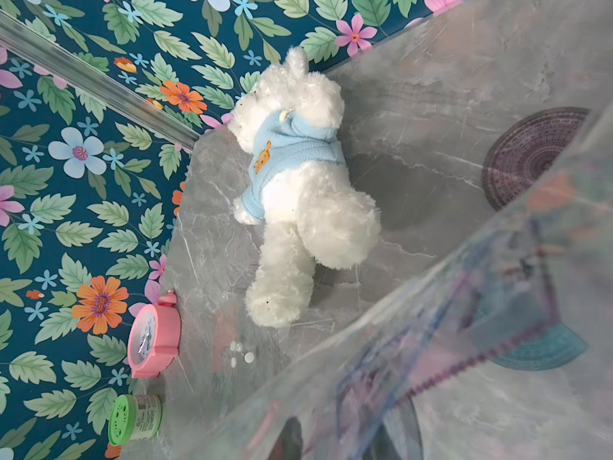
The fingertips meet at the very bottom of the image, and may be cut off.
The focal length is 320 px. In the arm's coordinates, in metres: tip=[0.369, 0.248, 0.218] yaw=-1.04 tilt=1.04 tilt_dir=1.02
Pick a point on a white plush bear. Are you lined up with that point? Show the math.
White plush bear: pixel (323, 223)
Where the gripper would land, going straight down: (493, 413)
Error right in the picture ≈ -0.070 m
Error up in the picture ≈ 0.124 m
Picture right, in the arm's axes = (cos(yaw), sin(yaw)) = (cos(-1.04), sin(-1.04)) = (0.506, -0.862)
Picture up, in the arm's axes = (-sin(yaw), cos(yaw)) = (0.862, 0.506)
Move = error right × picture right + error up × picture up = -0.070 × (0.506, -0.862) + 0.124 × (0.862, 0.506) = (0.071, 0.123) m
Goal = tip + move = (0.369, 0.248) + (0.071, 0.123) = (0.440, 0.371) m
Distance to move = √(0.071² + 0.123²) = 0.142 m
Lined up (within 0.02 m)? 0.142 ≥ 0.02, so no
